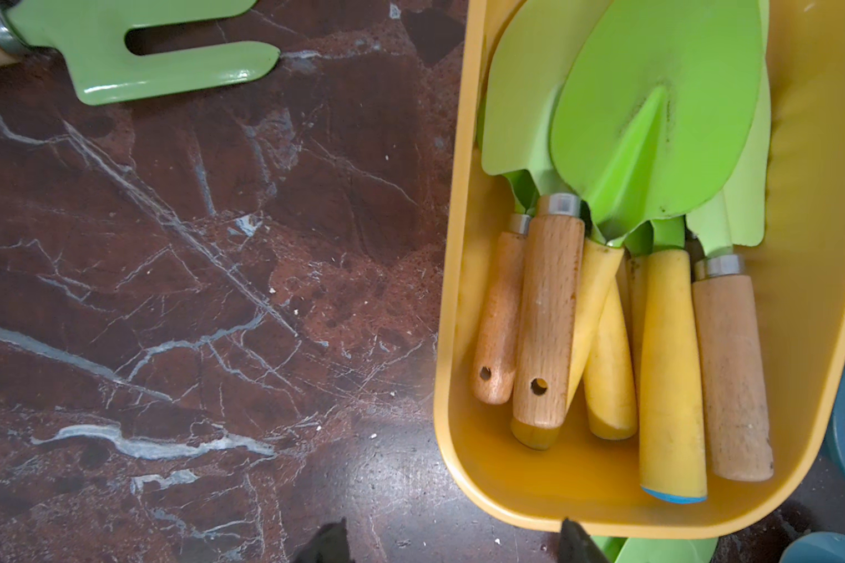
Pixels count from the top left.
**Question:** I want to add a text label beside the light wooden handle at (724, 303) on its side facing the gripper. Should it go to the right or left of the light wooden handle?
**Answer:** Left.

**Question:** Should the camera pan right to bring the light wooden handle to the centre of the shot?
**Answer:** Yes.

